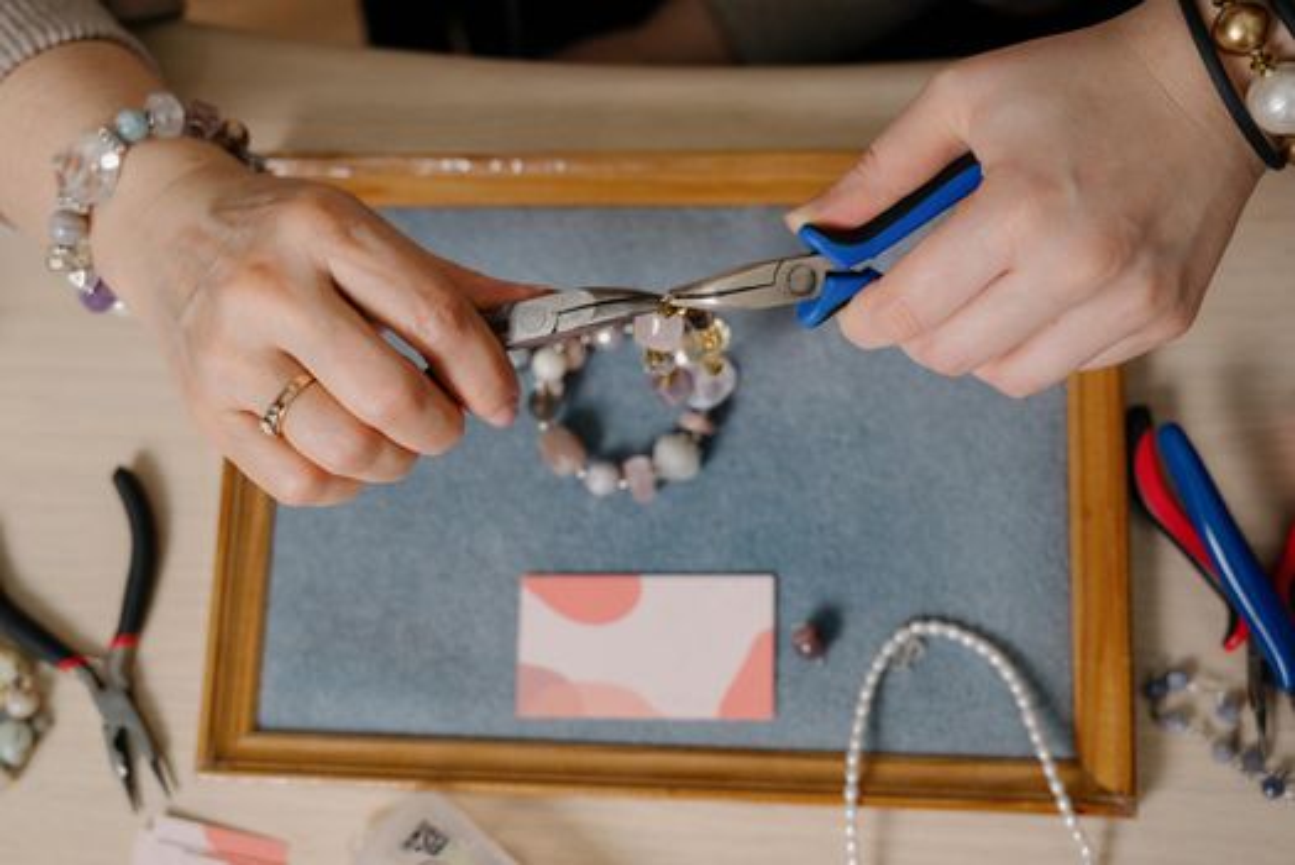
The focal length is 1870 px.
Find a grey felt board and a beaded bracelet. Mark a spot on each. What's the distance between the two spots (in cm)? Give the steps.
Grey felt board: at (764, 505), depth ≈ 65.3 cm
Beaded bracelet: at (105, 171), depth ≈ 61.8 cm
Difference across the image ≈ 24.7 cm
Depth difference = 65.3 - 61.8 = 3.5 cm
Total distance = √(difference across the image² + depth difference²) = √(24.7² + 3.5²) = 24.9 cm
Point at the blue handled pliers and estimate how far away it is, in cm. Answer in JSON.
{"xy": [836, 255], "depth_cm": 57.9}
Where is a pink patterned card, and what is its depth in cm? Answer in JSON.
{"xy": [646, 646], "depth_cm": 64.7}
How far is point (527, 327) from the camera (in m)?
0.576
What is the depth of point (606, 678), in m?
0.645
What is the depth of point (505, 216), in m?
0.682
